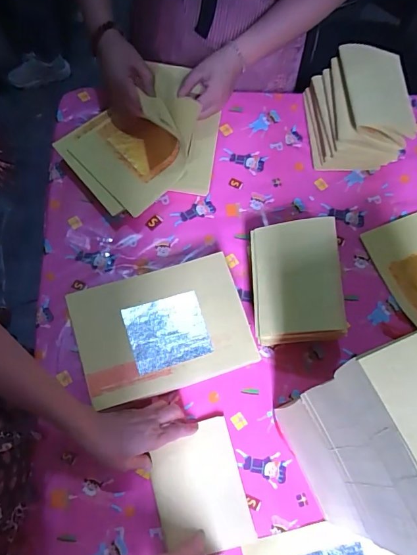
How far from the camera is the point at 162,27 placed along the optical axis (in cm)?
75.4

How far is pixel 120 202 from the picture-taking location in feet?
2.126

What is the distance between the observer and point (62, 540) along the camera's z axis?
19.66 inches

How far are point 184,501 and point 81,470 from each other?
0.478 feet

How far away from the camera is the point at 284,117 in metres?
0.761

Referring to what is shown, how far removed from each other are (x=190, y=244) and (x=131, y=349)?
0.210m

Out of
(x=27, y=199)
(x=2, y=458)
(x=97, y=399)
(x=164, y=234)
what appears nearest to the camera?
(x=2, y=458)

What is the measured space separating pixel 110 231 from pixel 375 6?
112.7cm

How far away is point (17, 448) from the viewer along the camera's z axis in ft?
1.399

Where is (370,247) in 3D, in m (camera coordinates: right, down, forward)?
(0.263, -0.046, 0.694)

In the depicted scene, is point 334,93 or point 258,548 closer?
point 258,548

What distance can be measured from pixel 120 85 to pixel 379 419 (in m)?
0.606

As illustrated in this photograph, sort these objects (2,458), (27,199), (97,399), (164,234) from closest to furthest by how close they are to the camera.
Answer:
1. (2,458)
2. (97,399)
3. (164,234)
4. (27,199)

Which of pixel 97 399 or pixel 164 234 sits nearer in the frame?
pixel 97 399

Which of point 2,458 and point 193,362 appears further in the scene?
point 193,362

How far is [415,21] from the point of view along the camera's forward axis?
51.22 inches

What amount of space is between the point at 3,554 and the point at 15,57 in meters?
1.740

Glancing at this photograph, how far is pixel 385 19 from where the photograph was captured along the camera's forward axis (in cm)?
130.7

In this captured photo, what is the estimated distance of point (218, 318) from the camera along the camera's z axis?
0.569m

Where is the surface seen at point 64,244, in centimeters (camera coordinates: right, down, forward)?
(-22.7, -5.0, 64.6)

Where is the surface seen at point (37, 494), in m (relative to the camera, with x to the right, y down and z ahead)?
(-0.228, 0.289, 0.514)

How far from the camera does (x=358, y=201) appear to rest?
722 millimetres

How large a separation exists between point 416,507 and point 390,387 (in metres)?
0.090
